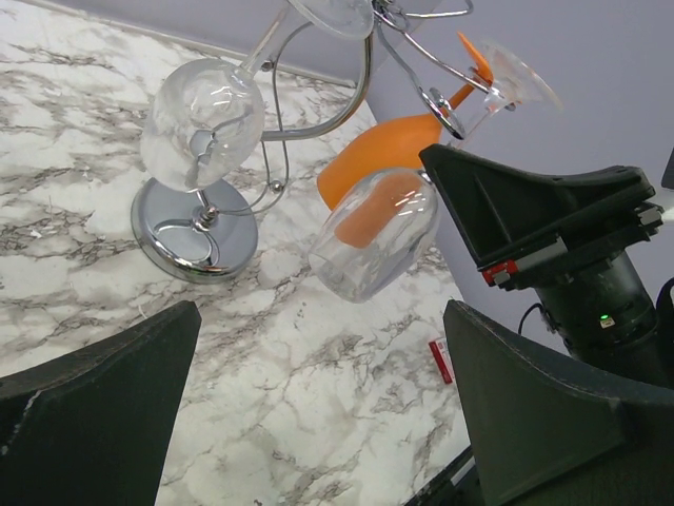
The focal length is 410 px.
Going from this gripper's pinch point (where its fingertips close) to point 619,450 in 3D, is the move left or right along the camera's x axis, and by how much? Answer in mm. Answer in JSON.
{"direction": "right", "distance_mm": 47}

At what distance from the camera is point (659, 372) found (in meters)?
0.236

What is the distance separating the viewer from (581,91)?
2.132 feet

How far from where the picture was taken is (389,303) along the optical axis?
650 millimetres

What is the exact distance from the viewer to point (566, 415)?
71mm

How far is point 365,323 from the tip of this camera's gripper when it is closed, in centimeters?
45.8

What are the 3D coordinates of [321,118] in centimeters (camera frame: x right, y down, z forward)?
(-3.5, -25.8, 76.3)

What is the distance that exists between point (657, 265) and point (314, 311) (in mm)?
515

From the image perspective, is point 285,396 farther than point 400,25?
Yes

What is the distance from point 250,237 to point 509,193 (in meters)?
0.338

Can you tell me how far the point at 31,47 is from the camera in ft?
1.510

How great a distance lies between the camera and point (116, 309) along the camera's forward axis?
395 mm

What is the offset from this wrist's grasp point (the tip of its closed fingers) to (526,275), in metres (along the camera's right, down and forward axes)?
(0.115, -0.009, 0.090)

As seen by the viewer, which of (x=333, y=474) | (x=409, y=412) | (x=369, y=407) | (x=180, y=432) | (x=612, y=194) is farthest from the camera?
(x=409, y=412)

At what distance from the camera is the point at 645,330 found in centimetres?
23.7

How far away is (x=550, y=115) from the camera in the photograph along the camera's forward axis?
68.6cm

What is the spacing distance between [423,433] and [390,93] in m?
0.693

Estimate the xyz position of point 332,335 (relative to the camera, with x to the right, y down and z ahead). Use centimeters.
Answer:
(-1.1, 10.3, 54.9)

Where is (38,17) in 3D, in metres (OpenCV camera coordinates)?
(-0.358, -0.285, 0.485)

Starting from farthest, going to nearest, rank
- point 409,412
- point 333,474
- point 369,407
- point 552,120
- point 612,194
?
point 552,120, point 409,412, point 369,407, point 333,474, point 612,194

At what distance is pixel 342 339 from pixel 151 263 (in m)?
0.259

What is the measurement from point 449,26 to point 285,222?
530mm

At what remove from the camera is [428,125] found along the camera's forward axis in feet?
1.126

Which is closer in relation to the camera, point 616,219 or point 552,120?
point 616,219

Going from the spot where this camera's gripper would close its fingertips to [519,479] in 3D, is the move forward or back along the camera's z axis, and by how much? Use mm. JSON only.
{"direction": "back", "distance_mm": 59}

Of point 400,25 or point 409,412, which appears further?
point 409,412

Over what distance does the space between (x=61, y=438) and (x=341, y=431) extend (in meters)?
0.454
